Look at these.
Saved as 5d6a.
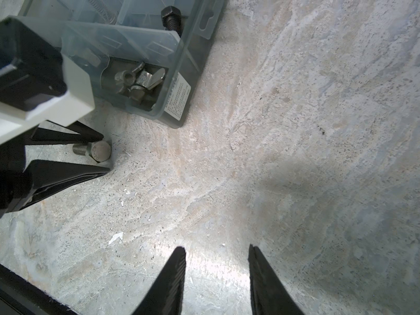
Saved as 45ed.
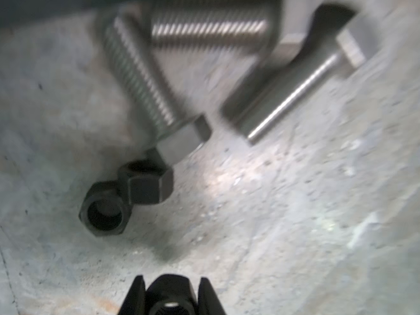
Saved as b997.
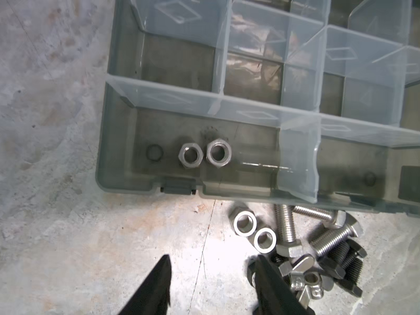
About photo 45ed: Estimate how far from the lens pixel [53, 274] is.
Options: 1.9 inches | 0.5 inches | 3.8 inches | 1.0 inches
3.8 inches
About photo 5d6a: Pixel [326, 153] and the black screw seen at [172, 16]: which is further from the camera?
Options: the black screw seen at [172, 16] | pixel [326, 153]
the black screw seen at [172, 16]
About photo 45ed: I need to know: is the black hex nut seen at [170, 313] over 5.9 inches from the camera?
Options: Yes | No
No
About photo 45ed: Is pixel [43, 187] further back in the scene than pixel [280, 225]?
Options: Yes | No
No
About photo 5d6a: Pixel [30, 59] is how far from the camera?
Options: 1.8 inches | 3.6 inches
3.6 inches
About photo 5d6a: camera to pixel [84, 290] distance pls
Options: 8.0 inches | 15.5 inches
8.0 inches
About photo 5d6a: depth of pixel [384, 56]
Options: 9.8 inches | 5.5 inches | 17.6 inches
5.5 inches
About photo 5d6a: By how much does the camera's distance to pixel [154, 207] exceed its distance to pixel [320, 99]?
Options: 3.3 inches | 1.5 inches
1.5 inches
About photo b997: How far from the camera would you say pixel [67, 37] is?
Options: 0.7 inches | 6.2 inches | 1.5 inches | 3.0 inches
6.2 inches
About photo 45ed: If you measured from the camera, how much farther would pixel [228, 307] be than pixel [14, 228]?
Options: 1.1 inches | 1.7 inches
1.7 inches
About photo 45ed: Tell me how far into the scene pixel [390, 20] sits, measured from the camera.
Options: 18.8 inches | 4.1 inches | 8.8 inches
4.1 inches
